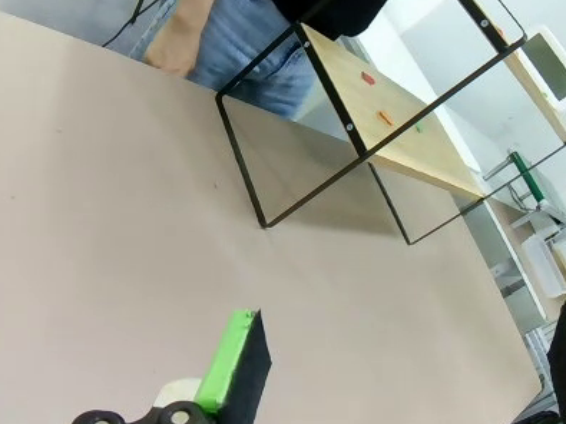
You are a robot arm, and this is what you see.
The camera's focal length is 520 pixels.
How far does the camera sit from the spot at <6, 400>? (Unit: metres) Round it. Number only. 0.29
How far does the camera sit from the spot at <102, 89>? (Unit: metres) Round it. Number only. 0.53
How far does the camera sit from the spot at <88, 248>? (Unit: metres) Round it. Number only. 0.41
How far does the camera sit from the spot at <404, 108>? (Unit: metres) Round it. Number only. 0.73
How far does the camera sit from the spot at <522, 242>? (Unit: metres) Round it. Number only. 2.04
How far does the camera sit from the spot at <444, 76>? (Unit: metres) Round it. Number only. 2.42
